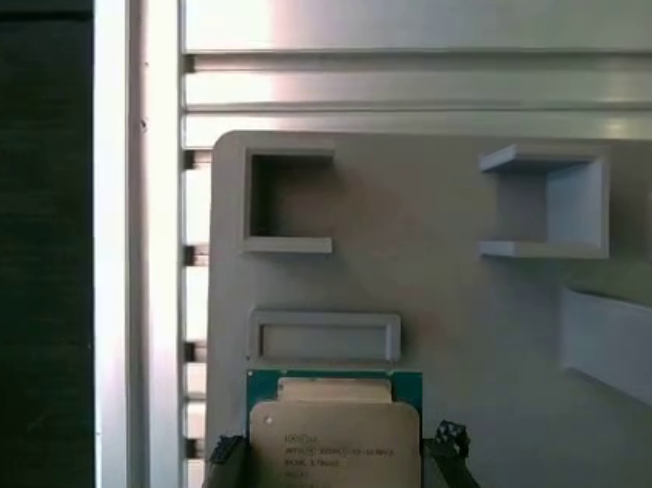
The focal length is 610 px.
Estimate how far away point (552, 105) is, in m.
0.252
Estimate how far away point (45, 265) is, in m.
1.091
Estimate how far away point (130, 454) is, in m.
0.252
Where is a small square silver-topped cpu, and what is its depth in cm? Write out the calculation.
Location: (335, 447)
Endpoints: (257, 474), (420, 476)
Apparent size = √((420 − 257)² + (476 − 474)²) = 163 px
Physical size ≈ 4.1 cm
Distance from the camera = focal length × physical size / apparent size = 610 × 4.1 / 163 = 15.3 cm
